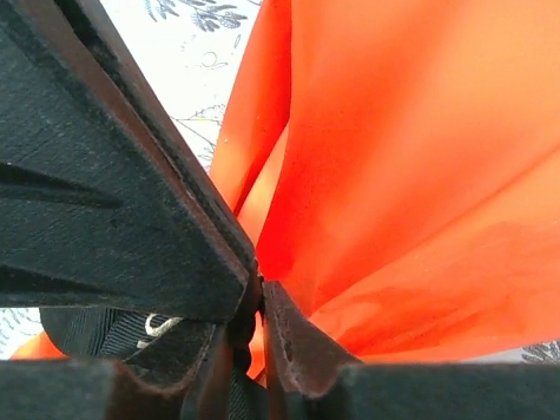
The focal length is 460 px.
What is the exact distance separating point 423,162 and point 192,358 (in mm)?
138

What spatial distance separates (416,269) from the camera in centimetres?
17.2

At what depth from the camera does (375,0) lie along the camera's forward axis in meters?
0.208

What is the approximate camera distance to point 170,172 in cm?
8.2

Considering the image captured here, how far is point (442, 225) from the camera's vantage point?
18.1 centimetres

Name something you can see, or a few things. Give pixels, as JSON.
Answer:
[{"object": "ribbon", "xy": [104, 333]}]

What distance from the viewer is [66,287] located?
8.6 centimetres

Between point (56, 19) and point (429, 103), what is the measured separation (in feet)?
0.528

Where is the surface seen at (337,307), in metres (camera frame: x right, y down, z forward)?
(0.021, 0.036, 0.170)

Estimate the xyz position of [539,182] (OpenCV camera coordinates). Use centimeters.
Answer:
(9.7, -1.0, 17.9)

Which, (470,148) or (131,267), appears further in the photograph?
(470,148)

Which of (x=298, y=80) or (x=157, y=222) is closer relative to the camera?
(x=157, y=222)

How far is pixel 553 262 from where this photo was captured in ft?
0.564

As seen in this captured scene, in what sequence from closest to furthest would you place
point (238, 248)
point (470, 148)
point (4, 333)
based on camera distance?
point (238, 248) → point (470, 148) → point (4, 333)

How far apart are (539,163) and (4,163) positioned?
0.591 ft

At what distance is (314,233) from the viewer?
18.4 cm

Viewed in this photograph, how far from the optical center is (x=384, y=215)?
0.606ft

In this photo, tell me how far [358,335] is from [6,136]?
0.131 metres
